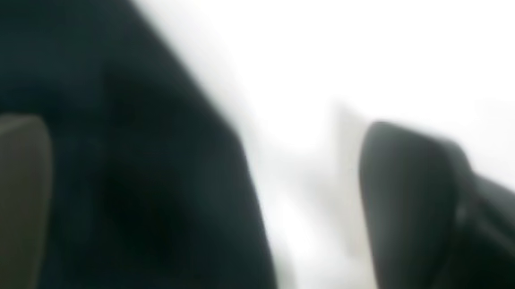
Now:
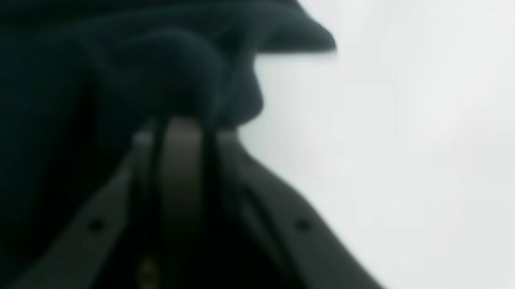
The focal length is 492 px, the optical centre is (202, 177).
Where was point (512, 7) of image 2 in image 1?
out of view
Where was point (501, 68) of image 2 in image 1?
out of view
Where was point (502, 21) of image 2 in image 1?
out of view
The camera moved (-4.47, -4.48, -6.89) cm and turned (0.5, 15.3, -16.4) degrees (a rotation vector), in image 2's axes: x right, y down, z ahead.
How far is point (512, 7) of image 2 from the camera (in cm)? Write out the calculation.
In image 1: out of view, so can't triangulate
Depth ≈ 24.1 cm
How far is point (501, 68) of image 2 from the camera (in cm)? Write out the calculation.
In image 1: out of view, so can't triangulate
Depth ≈ 23.8 cm
